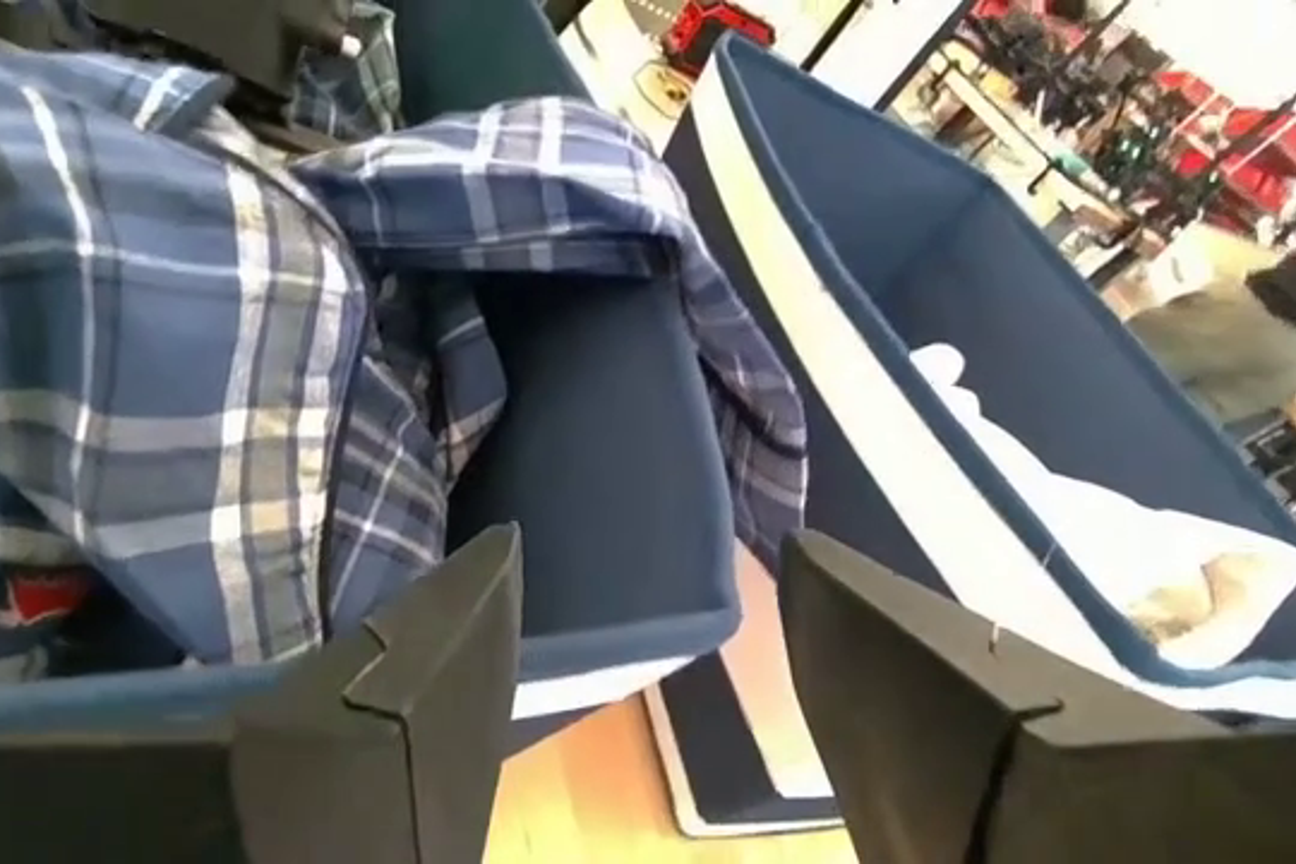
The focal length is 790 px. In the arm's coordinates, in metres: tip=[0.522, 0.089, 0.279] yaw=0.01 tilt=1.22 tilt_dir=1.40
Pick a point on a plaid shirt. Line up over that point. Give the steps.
Plaid shirt: pixel (145, 363)
Where the gripper would land: (577, 655)
Gap right in the picture ≈ -0.080 m
Gap up in the picture ≈ 0.036 m
Picture right, in the arm's axes = (cos(yaw), sin(yaw)) = (cos(0.01), sin(0.01)) = (1.000, 0.010)
Picture up, in the arm's axes = (-sin(yaw), cos(yaw)) = (-0.010, 1.000)
Move = gap right × picture right + gap up × picture up = -0.080 × (1.000, 0.010) + 0.036 × (-0.010, 1.000) = (-0.080, 0.035) m
Goal = tip + move = (0.522, 0.089) + (-0.080, 0.035) = (0.442, 0.124) m
Length of the move = √((-0.080)² + 0.035²) = 0.087 m
Already lined up (within 0.02 m)? 0.087 ≥ 0.02, so no
